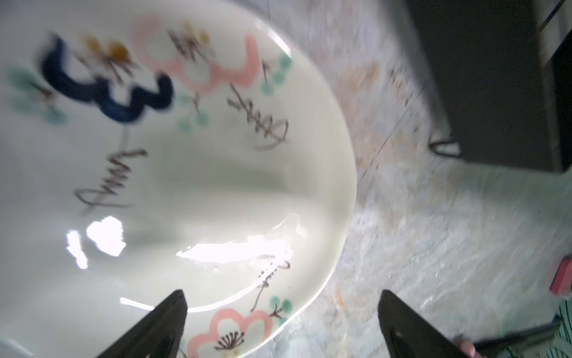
**Using the camera on the wrist, should the hand be nudged up or down to point right at the cream floral plate near (186, 171)?**
Move the hand up.

**left or right of the jaws: the cream floral plate near (186, 171)**
That's left.

**What forward distance along the gripper's pointing direction separates the fingertips from the cream floral plate near (186, 171)? [mm]**
Roughly 47 millimetres.

